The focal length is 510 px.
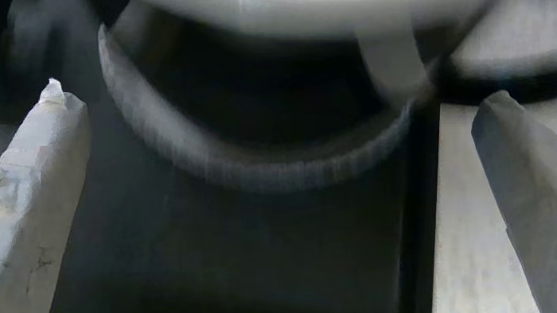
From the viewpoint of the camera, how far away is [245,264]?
14.1cm

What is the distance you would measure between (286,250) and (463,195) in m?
0.053

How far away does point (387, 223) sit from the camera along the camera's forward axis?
146mm

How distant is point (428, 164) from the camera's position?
0.491ft

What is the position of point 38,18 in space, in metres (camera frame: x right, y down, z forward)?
(-0.077, -0.044, 0.159)

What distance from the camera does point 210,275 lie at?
140 mm

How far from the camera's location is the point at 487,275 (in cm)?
14.4

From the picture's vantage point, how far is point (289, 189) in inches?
5.81

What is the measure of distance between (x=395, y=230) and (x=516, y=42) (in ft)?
0.241

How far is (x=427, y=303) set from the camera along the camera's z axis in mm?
141

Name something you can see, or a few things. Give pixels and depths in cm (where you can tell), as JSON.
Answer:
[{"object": "tray", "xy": [208, 282], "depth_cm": 13.9}, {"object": "white saucer", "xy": [247, 165]}]

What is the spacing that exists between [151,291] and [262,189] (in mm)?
42

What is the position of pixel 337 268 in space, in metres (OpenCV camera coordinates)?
(0.016, 0.031, 0.142)

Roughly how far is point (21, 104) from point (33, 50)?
0.018 m

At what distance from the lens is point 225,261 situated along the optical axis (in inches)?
5.55
